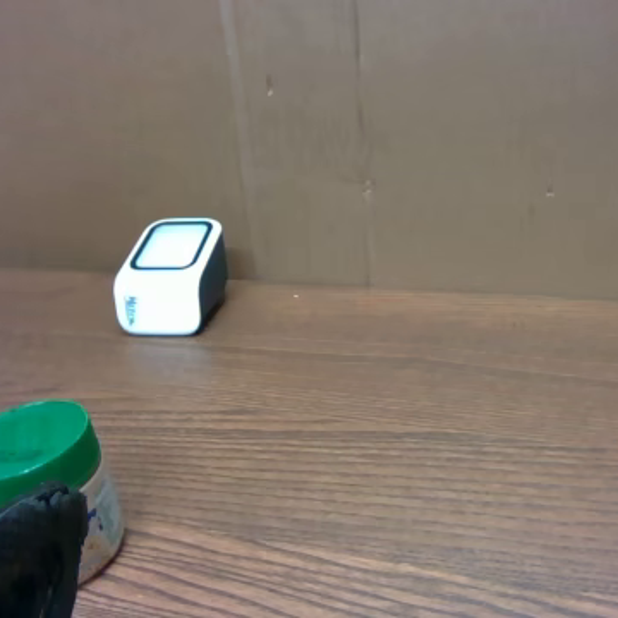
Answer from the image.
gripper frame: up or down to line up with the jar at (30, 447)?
down

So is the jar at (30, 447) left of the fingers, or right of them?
left

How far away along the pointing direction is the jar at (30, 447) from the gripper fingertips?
around 151 millimeters

